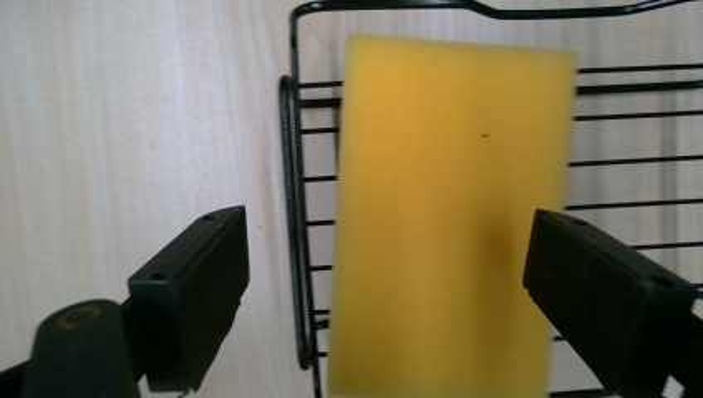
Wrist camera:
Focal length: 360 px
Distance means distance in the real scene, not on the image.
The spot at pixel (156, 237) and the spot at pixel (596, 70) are 23 centimeters apart.
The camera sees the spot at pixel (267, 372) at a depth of 18 centimeters.
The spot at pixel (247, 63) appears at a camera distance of 17 centimeters.
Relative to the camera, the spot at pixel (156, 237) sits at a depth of 17 centimeters.
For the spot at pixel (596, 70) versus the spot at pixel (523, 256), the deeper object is the spot at pixel (596, 70).
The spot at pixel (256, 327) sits 18 centimeters from the camera.
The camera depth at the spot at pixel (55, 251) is 17 centimeters.
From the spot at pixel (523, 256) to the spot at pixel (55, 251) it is 20 centimeters.
